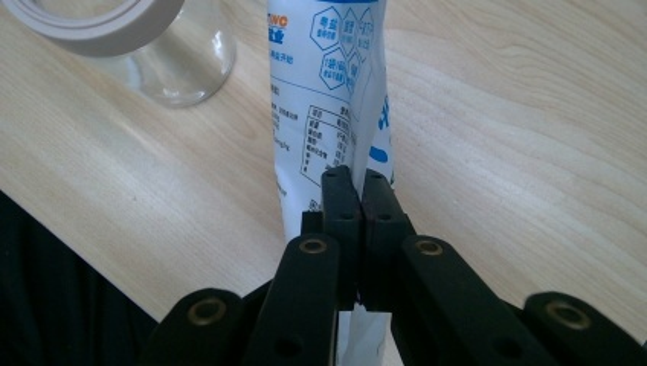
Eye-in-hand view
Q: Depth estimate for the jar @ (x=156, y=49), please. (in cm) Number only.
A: 15.8
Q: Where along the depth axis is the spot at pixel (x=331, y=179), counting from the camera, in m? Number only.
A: 0.107
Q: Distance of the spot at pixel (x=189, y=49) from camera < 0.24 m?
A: Yes.
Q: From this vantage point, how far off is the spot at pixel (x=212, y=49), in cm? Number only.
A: 19.7
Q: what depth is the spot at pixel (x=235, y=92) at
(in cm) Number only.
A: 22.8
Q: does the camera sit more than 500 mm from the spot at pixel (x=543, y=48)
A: No.
